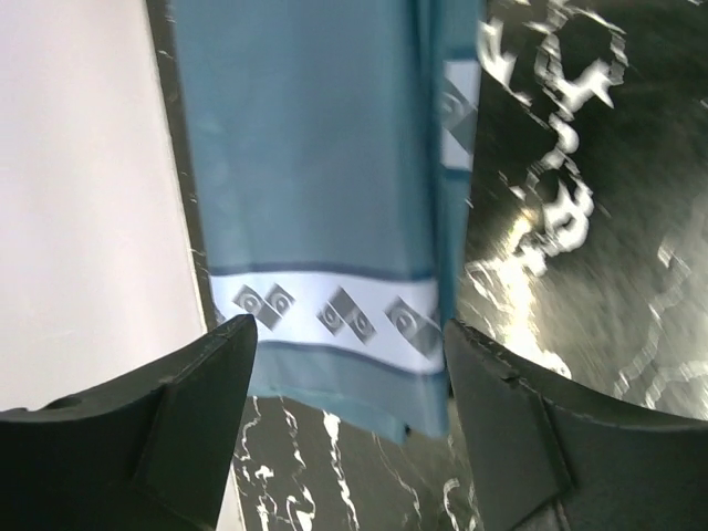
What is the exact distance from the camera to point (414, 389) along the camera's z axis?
217mm

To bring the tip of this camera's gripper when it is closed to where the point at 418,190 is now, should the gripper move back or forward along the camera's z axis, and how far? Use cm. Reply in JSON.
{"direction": "forward", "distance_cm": 4.4}

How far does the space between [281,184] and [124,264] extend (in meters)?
0.177

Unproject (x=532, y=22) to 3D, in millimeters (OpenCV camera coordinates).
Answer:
(69, -96, 166)

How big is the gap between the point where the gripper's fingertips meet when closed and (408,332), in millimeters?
65

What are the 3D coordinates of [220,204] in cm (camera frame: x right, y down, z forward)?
(-7.9, -3.8, 25.3)

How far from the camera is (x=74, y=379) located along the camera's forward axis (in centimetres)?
30.7

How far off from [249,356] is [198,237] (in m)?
0.189

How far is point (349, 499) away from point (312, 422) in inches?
2.45

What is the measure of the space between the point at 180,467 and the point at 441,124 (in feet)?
0.551

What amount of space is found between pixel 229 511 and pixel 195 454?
363 mm

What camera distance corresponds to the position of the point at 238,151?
23.5cm

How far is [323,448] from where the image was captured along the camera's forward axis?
301 mm

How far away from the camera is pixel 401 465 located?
268 mm

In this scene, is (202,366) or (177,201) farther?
(177,201)

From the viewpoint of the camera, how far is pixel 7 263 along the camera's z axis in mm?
267

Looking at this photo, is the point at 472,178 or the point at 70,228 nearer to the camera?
the point at 472,178

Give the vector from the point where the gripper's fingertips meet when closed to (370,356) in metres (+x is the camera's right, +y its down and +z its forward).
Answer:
(0.010, 0.027, 0.081)

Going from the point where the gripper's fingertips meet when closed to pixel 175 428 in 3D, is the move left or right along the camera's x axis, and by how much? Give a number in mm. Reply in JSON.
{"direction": "left", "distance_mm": 33}

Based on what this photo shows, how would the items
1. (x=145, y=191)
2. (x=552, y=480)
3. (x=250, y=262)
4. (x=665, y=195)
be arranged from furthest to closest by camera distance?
(x=145, y=191) → (x=250, y=262) → (x=665, y=195) → (x=552, y=480)

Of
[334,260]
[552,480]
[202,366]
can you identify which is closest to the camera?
[552,480]

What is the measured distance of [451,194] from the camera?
0.663 ft

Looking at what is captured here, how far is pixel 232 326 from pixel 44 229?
23.4 cm

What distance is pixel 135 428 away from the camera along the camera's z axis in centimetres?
6.8

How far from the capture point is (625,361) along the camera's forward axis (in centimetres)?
18.4

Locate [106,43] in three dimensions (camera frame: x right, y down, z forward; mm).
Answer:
(-174, -158, 298)

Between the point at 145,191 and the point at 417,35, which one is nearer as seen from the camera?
the point at 417,35
